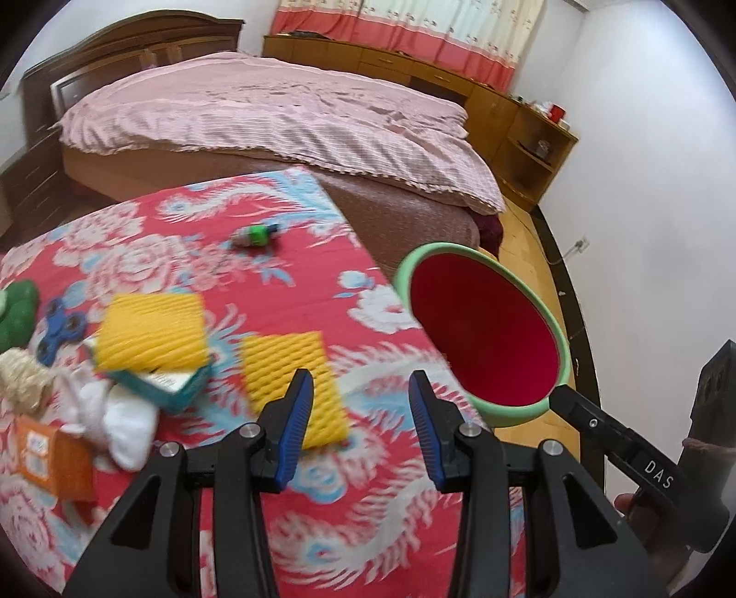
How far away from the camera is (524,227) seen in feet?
5.791

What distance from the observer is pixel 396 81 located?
2100 millimetres

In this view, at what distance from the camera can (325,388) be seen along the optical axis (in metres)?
0.171

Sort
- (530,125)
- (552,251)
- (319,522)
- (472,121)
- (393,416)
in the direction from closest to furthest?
(319,522) < (393,416) < (552,251) < (530,125) < (472,121)

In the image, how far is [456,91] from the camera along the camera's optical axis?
2028 mm

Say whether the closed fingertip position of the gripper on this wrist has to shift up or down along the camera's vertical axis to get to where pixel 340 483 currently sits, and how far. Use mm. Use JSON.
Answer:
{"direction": "down", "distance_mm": 77}

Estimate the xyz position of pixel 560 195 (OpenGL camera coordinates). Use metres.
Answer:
(1.414, 0.782, -1.567)

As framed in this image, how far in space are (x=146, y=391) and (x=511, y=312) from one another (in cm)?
44.5

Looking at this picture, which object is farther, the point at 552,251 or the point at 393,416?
the point at 552,251

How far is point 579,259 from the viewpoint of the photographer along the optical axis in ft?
4.089

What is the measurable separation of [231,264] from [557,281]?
172.9cm

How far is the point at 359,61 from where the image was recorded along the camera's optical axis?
201.3 centimetres

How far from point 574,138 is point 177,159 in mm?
2386

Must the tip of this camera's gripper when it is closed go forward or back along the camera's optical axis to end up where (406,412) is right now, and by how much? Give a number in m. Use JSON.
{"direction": "forward", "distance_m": 0.060}

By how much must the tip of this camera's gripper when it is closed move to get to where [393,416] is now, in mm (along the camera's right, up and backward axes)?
(20, -44, -56)

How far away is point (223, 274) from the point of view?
0.224m

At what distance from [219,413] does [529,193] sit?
2.550 metres

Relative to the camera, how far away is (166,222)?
246 millimetres

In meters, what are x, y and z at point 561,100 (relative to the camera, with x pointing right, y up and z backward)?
(1.803, 1.859, -1.587)

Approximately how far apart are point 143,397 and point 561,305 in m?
1.706

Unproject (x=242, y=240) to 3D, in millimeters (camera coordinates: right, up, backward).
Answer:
(-114, 59, -241)

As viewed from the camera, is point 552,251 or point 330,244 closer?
point 330,244

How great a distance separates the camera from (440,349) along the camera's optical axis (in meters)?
0.511

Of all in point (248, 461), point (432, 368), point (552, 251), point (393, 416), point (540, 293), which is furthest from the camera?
point (552, 251)

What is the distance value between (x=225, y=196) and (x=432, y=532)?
0.384 m

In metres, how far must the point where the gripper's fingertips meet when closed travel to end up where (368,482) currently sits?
0.082

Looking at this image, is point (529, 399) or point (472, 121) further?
point (472, 121)
